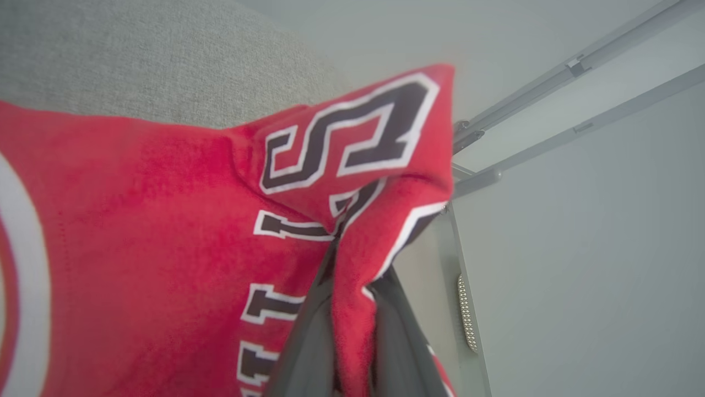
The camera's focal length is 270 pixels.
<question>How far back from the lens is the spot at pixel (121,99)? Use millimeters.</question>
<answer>145 millimeters.</answer>
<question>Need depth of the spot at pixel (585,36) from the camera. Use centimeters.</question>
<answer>55.0 centimeters.</answer>
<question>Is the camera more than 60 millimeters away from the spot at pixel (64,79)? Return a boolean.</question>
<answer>True</answer>
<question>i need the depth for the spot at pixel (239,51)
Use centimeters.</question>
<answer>20.9 centimeters.</answer>
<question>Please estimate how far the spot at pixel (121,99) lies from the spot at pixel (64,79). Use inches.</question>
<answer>1.0 inches.</answer>
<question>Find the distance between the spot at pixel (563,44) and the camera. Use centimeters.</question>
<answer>56.9 centimeters.</answer>
